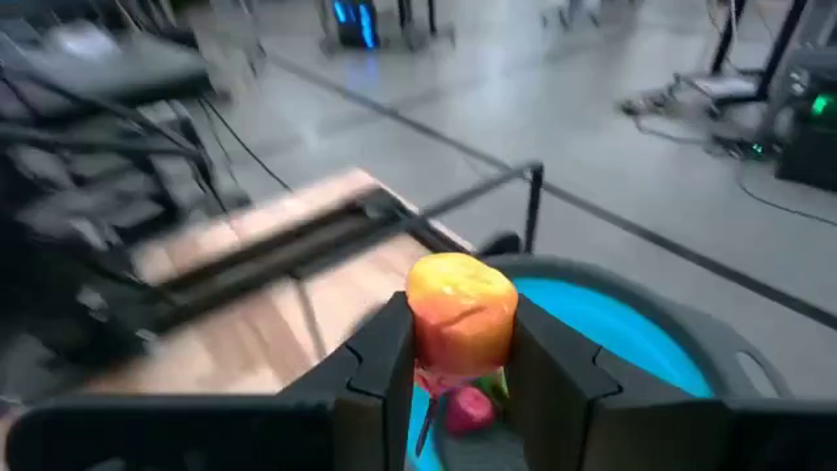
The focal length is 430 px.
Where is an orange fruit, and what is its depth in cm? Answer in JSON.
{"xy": [461, 312], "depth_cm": 9.0}
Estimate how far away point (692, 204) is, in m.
2.04
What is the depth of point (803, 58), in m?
2.15
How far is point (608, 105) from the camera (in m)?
3.09
